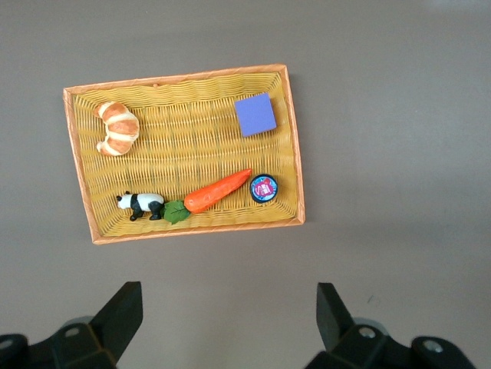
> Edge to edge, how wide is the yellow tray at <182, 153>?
27.6 cm
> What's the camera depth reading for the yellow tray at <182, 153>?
58.0 cm
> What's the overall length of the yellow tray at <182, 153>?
39.7 cm
